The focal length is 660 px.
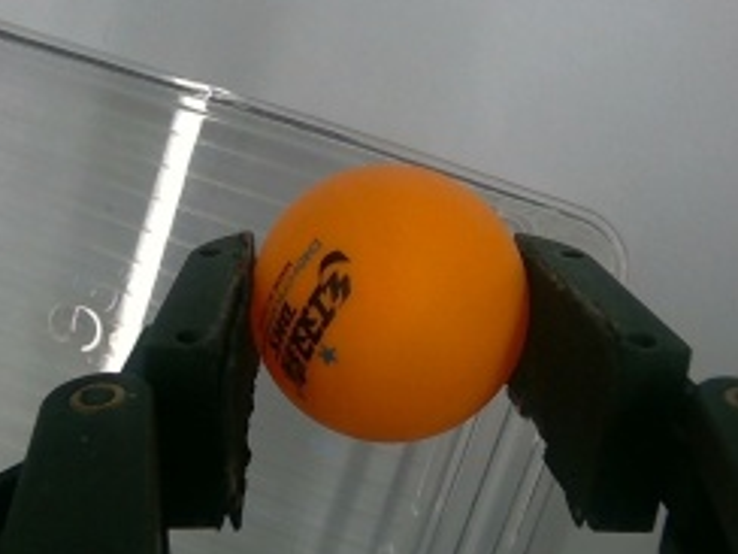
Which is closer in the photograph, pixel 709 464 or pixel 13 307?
pixel 709 464

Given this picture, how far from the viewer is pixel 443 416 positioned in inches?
3.12

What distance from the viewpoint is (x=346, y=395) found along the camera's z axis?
2.98 inches

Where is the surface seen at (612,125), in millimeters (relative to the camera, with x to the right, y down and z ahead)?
(69, -44, 191)

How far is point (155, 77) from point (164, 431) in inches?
6.20

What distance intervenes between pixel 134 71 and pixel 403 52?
0.08 meters

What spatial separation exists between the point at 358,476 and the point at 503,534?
49 millimetres

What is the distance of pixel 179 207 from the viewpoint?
0.667 ft

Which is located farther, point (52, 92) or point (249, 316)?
point (52, 92)

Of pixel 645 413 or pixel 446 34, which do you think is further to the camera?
pixel 446 34

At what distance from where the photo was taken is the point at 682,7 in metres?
0.18

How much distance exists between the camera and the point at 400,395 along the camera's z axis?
7.6 centimetres

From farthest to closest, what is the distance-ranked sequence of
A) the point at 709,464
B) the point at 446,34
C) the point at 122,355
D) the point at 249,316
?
the point at 122,355 → the point at 446,34 → the point at 249,316 → the point at 709,464

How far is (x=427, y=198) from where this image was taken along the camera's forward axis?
0.272ft

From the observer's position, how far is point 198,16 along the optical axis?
19.6 cm

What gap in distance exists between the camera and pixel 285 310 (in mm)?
78

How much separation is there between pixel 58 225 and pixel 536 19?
0.16 metres

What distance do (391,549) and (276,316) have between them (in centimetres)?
16.1

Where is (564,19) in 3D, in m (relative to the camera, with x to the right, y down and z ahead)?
(0.055, -0.073, 0.187)

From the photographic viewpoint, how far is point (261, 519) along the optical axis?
0.22m

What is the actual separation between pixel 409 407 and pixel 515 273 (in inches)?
0.89

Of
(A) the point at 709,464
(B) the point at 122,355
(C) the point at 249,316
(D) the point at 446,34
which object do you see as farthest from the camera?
(B) the point at 122,355

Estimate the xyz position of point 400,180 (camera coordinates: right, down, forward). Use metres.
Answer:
(0.004, -0.013, 0.085)
